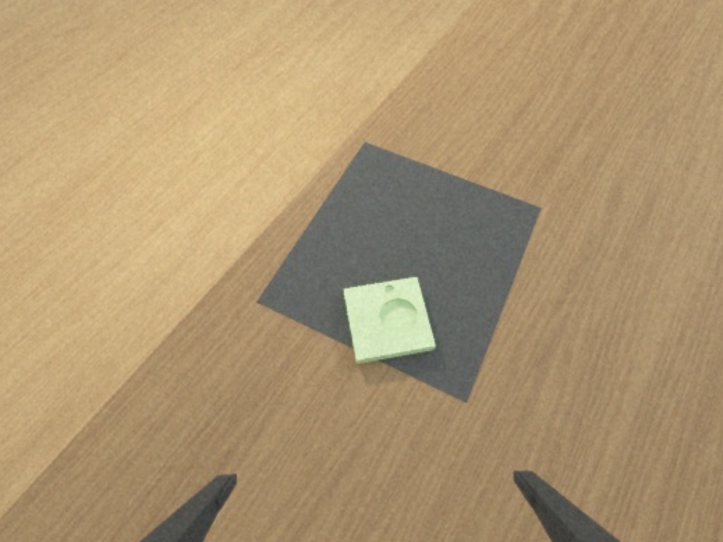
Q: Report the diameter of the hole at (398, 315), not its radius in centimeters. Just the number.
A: 4.9
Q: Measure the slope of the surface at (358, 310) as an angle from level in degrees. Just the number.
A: 0
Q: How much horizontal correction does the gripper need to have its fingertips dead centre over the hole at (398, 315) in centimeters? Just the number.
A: 18.9
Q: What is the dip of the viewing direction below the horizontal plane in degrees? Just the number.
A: 61
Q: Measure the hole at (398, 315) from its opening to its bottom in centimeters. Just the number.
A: 0.7
